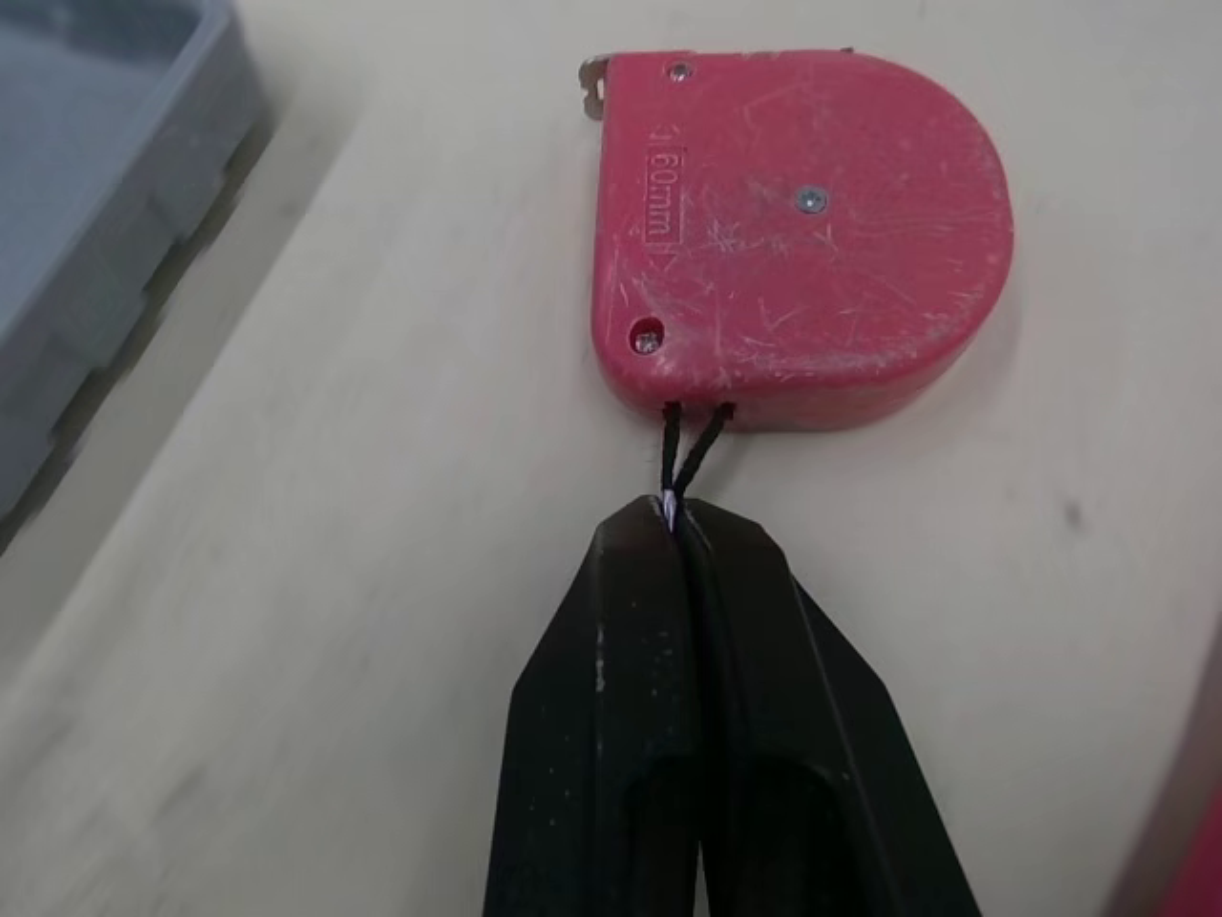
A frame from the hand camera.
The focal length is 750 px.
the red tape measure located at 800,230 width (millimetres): 56
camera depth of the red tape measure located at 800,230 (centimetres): 10
